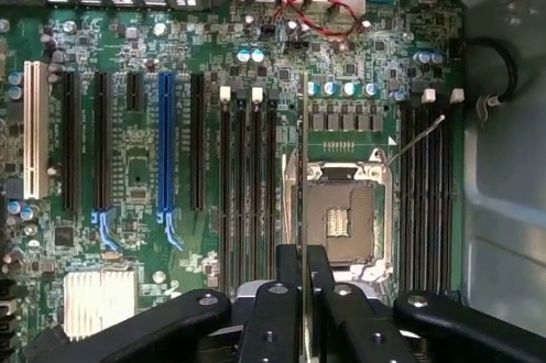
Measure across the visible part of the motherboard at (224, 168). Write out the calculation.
True size ≈ 19.2 cm
Edges: (214, 10), (232, 294)
Size in the image = √((232 − 214)² + (294 − 10)²) = 285 px
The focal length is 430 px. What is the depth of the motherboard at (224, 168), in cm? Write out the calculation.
Depth = focal length × true size ÷ size in the image = 430 × 19.2 ÷ 285 = 29.0 cm
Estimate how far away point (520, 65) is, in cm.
25.3
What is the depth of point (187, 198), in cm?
29.2
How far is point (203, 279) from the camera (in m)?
0.293
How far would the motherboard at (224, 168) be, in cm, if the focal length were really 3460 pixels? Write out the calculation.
Depth = focal length × true size ÷ size in the image = 3460 × 19.2 ÷ 285 = 233.1 cm
